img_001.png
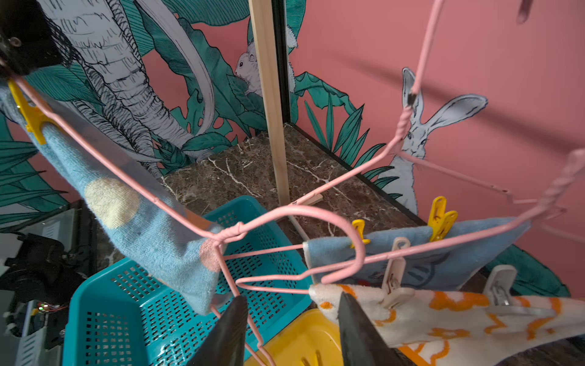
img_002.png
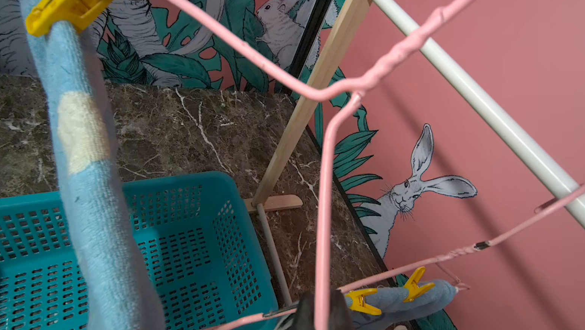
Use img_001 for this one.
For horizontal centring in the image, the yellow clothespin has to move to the left.
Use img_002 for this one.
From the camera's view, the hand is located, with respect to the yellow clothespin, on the right.
